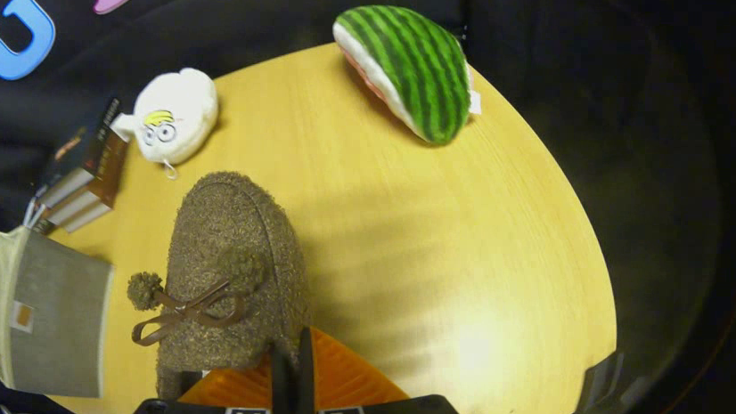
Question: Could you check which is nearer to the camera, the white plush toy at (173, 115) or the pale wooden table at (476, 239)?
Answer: pale wooden table

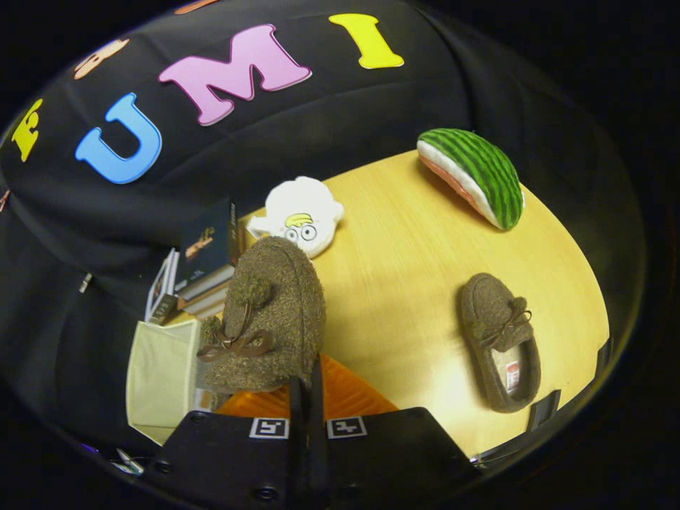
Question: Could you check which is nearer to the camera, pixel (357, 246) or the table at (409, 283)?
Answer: table at (409, 283)

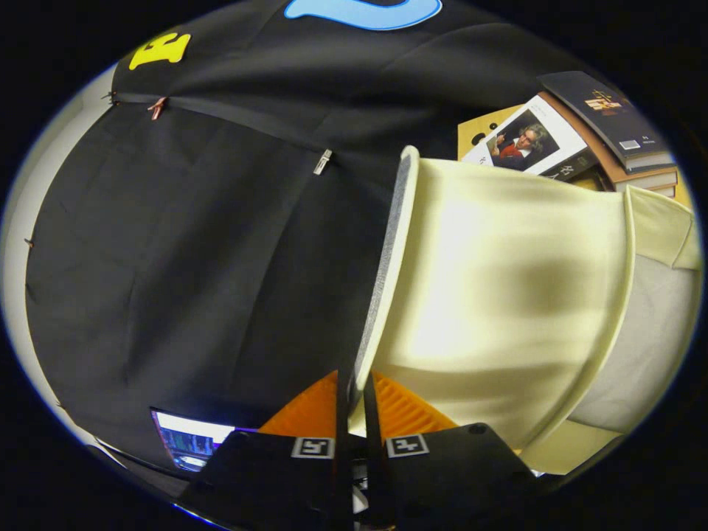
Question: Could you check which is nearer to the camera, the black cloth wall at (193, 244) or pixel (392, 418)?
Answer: pixel (392, 418)

